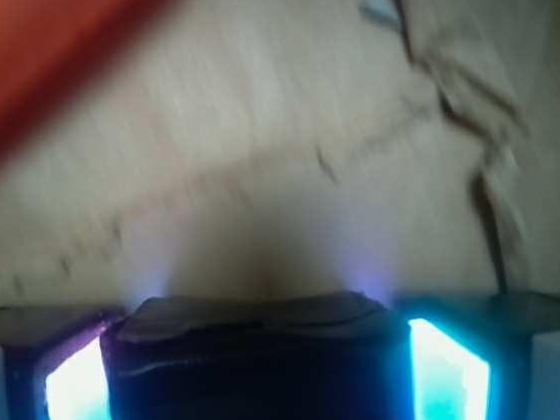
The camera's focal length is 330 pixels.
> Please compute the straight-line distance between the spot at 465,275 and the spot at 551,82. [mm] Digits only.
43
> In this image, is the spot at 20,171 over 30 mm away from the camera? Reply YES or NO.
YES
> What is the direct line distance between the spot at 210,166 and the spot at 548,183? [mm] Digits only.
67
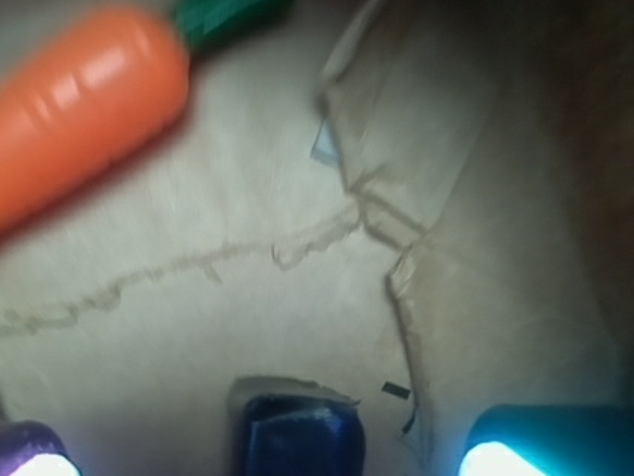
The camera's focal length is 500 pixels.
> Please compute the straight-line distance between the spot at 119,21 and the spot at 509,184. [mm] Digits only.
102
> In this image, is the spot at 448,45 over 84 mm away from the camera? Reply YES or NO.
YES
> What is the direct line distance between the spot at 104,317 and the spot at 448,45? [mm] Digits only.
111
